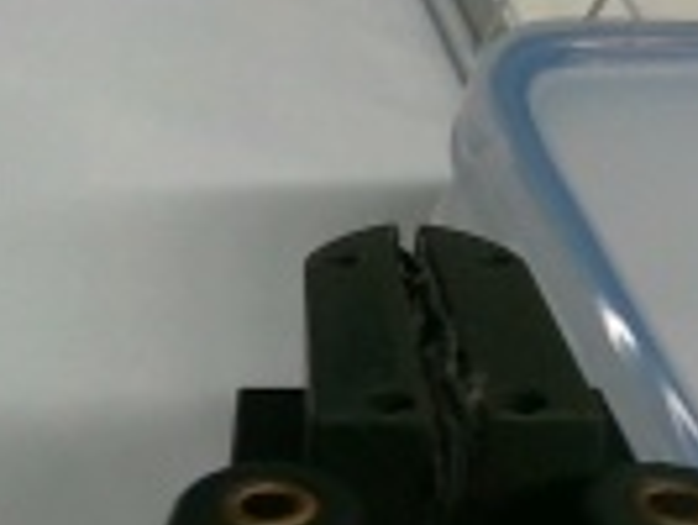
Operator: How far from the spot at (128,275) is the spot at (621,280), in cm? Tell me briefly.
Robot: approx 9.7 centimeters
Operator: Could you estimate how far the spot at (532,396) is from the camera, in cm? Tell me briefly.
Robot: About 8.3 centimeters.
Operator: How far is the spot at (23,490) from the spot at (123,417), in cm? Tell me briefly.
Robot: About 1.9 centimeters.
Operator: Work out how far the spot at (364,312) is from the camera's viewpoint. (in cm) Tell me briefly.
Robot: 9.5 centimeters, roughly.
Operator: What distance separates the spot at (621,280) from the camera, in cm? Answer in a sentence.
Robot: The camera is 11.5 centimeters from the spot at (621,280).
